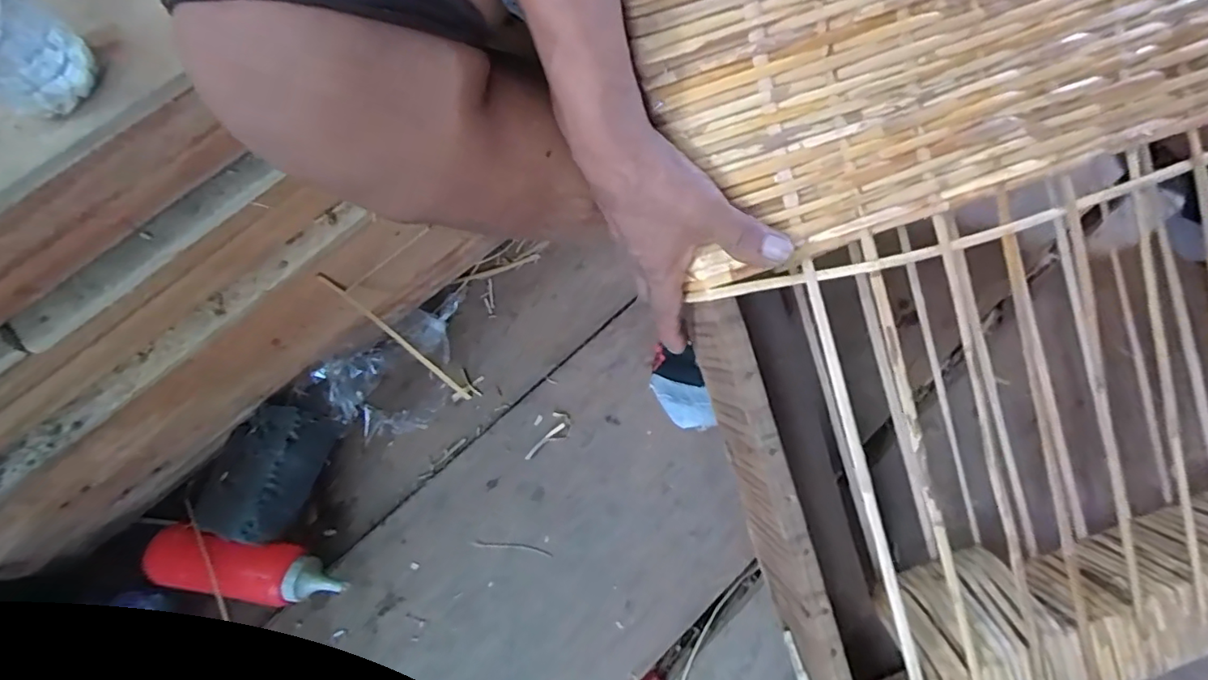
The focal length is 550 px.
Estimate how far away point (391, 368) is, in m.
0.515
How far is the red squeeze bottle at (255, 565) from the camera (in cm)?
48.8
